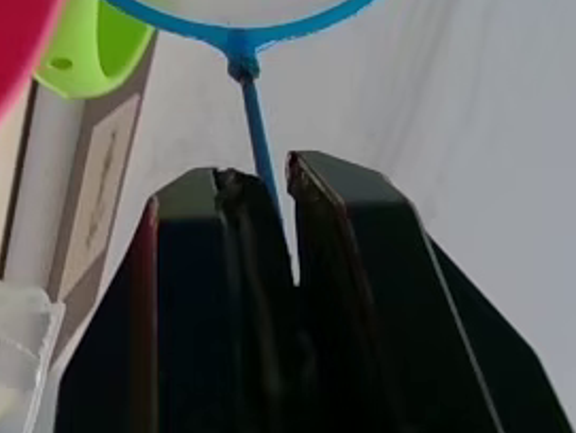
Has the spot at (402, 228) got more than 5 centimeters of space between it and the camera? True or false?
true
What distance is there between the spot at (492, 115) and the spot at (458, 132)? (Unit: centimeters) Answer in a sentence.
The distance from the spot at (492, 115) to the spot at (458, 132) is 3.1 centimeters.
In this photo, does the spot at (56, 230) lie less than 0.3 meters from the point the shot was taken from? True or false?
false
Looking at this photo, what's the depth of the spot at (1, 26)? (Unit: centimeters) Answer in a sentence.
The spot at (1, 26) sits 18.8 centimeters from the camera.
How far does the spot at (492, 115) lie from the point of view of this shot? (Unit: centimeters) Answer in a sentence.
Seen from the camera, the spot at (492, 115) lies at a depth of 73.5 centimeters.
